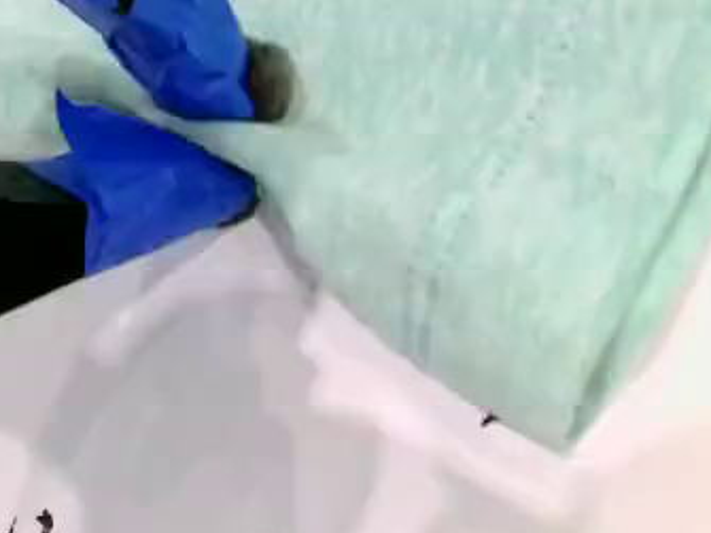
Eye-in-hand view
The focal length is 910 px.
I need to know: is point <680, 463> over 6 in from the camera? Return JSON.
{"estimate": false}

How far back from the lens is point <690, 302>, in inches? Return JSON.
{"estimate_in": 4.5}

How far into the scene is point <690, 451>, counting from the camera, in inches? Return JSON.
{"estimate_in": 4.4}

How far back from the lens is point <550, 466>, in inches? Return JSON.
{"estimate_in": 4.6}

